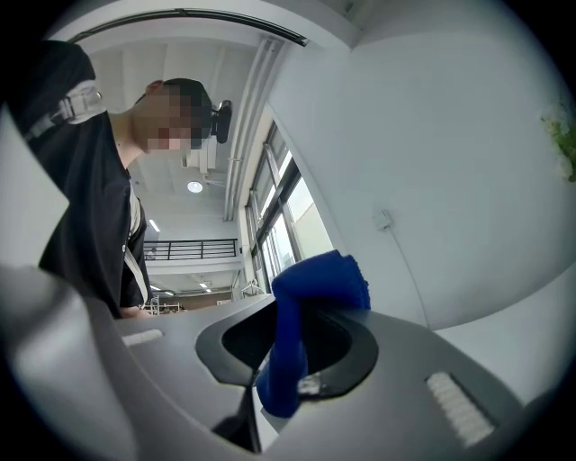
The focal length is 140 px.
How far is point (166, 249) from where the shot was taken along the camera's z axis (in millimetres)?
4307

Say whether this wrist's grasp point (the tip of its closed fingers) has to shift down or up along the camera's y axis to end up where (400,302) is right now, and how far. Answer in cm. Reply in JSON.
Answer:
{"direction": "down", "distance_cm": 28.3}

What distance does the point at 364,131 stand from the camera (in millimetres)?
613

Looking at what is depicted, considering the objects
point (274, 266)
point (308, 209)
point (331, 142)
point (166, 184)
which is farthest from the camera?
point (166, 184)

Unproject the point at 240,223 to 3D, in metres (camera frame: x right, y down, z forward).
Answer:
(-1.811, -0.220, 4.778)

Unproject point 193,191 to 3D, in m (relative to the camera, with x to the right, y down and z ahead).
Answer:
(-3.599, -1.431, 4.370)

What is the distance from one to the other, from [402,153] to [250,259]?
431.9 cm

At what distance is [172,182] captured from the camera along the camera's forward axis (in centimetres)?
399.3

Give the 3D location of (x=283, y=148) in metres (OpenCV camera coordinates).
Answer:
(-0.135, -1.608, 2.457)

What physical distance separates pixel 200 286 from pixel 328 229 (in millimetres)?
7354

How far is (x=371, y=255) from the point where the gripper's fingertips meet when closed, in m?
0.696

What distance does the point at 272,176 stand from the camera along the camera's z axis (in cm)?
246.6

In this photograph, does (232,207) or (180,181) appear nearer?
(180,181)

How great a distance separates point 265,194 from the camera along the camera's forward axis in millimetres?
3460

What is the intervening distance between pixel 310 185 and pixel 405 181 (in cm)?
69.1

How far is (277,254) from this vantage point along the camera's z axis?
8.047ft

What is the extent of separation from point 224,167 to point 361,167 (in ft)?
15.864

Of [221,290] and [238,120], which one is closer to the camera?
[238,120]

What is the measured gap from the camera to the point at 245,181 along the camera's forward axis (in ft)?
13.561

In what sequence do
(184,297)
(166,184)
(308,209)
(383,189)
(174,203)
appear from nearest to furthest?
1. (383,189)
2. (308,209)
3. (166,184)
4. (174,203)
5. (184,297)

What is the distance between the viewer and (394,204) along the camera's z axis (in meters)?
0.534

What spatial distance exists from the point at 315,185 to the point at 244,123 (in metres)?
3.122

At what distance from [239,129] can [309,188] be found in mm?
3137

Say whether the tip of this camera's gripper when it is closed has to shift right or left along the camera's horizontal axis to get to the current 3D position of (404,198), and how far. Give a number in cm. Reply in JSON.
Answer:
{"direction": "right", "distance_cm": 50.3}

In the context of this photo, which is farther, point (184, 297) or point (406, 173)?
point (184, 297)

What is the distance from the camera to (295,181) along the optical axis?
1.900 metres

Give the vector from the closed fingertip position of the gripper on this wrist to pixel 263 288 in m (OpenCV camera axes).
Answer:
(-0.693, 1.441, 3.177)
